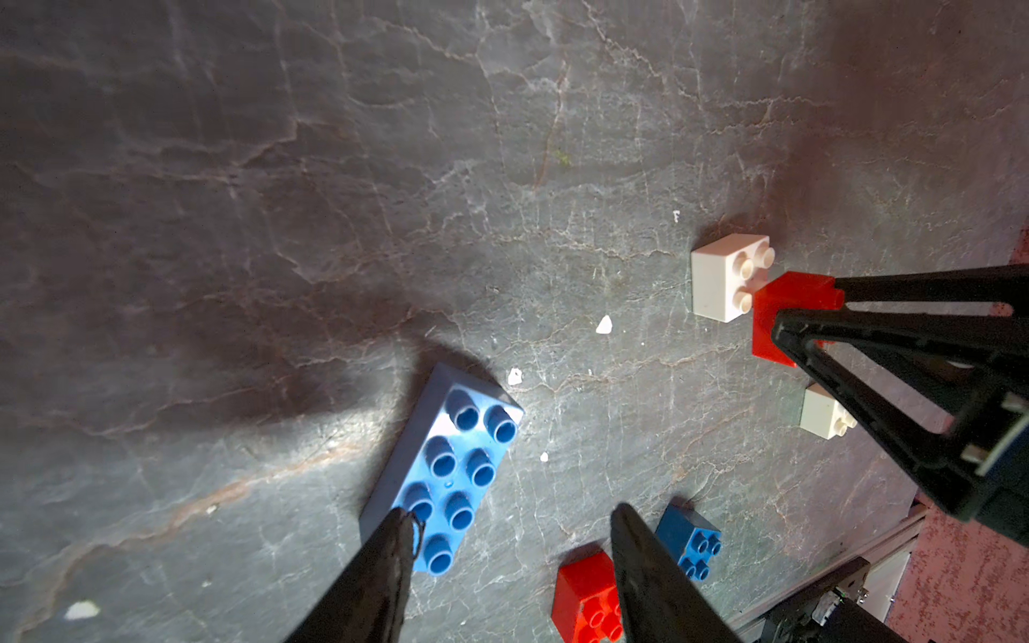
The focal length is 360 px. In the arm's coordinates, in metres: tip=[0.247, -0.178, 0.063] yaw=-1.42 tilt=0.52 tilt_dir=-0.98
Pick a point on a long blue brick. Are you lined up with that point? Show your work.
Long blue brick: at (450, 462)
Spot straight below the gripper: (466, 454)
Offset right in the picture ≈ -0.007 m
Offset up in the picture ≈ 0.001 m
Picture right, in the arm's axes = (cos(yaw), sin(yaw)) = (cos(-1.42), sin(-1.42)) = (0.150, -0.989)
Picture up, in the arm's axes = (-sin(yaw), cos(yaw)) = (0.989, 0.150)
Move = offset right × picture right + offset up × picture up = -0.007 × (0.150, -0.989) + 0.001 × (0.989, 0.150) = (0.000, 0.007) m
Goal = tip + move = (0.247, -0.178) + (0.000, 0.007) = (0.247, -0.171) m
Distance to move = √(0.000² + 0.007²) = 0.007 m
Lined up (within 0.02 m)? 0.007 < 0.02, so yes
